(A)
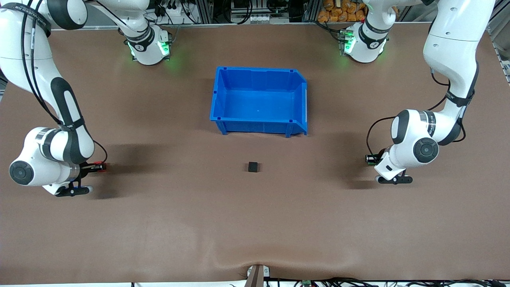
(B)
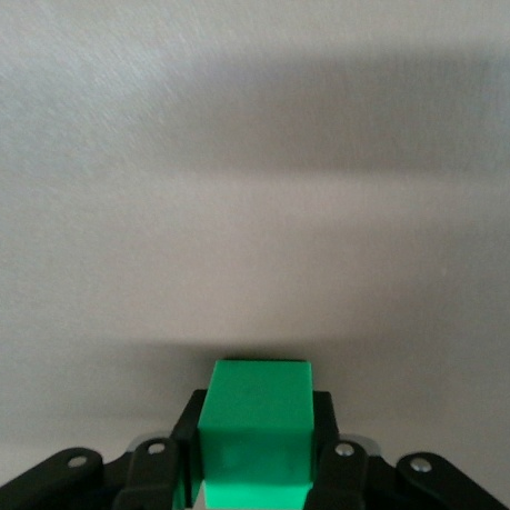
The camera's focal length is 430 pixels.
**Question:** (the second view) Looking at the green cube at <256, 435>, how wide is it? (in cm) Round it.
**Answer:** 3

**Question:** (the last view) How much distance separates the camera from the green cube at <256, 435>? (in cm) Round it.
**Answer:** 13

